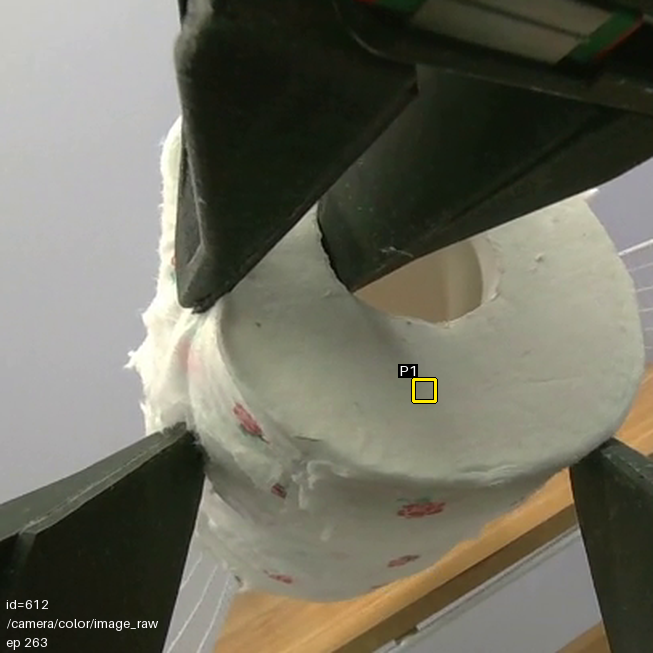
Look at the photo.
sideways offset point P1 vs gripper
9 millimeters to the right
